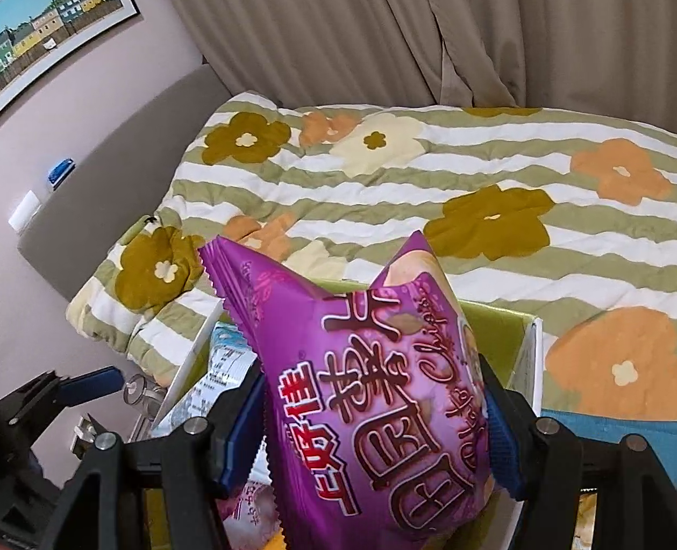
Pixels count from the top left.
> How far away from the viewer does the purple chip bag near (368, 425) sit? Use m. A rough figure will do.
about 0.09 meters
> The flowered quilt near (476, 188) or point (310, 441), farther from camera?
the flowered quilt near (476, 188)
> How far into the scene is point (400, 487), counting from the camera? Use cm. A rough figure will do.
about 9 centimeters
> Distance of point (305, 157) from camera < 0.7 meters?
nope
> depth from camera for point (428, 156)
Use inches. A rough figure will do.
about 32 inches
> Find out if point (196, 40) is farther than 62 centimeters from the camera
yep
